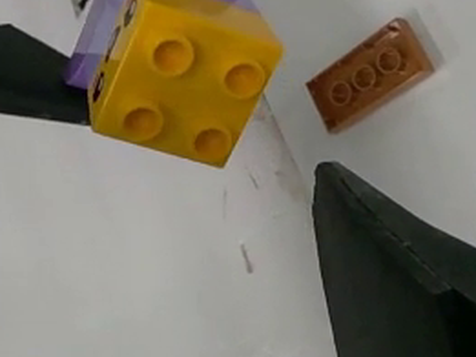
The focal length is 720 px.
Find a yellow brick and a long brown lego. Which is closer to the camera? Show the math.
Yellow brick: at (192, 59), depth ≈ 14.7 cm
Long brown lego: at (389, 62), depth ≈ 36.5 cm
Depths: 14.7 < 36.5
Closer: yellow brick
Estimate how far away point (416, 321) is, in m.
0.084
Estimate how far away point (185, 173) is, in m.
0.468
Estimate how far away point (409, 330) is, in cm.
8.6
